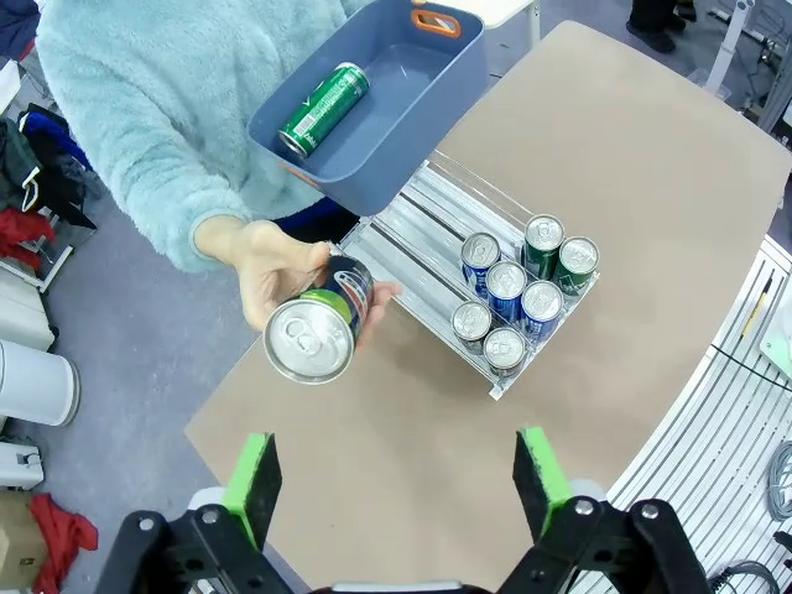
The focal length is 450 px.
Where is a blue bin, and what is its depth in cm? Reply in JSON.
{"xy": [422, 58], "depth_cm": 56.3}
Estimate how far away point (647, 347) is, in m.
0.606
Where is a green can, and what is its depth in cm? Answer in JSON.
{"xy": [337, 95], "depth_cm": 52.7}
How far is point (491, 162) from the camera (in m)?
0.752
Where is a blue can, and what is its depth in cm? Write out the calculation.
Pixel: (507, 277)
Endpoints: (488, 292), (521, 292)
Size in pixels = 521 - 488 = 33 px
True size ≈ 4.2 cm
Depth = focal length × true size / size in pixels = 450 × 4.2 / 33 = 57.3 cm
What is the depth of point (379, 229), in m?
0.765
